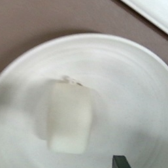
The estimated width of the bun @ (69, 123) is 4.2 centimeters.
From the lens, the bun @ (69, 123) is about 23.0 centimeters away.
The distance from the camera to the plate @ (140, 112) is 25.6 centimeters.
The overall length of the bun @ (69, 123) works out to 6.7 centimeters.
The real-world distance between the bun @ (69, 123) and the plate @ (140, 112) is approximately 7.7 centimeters.
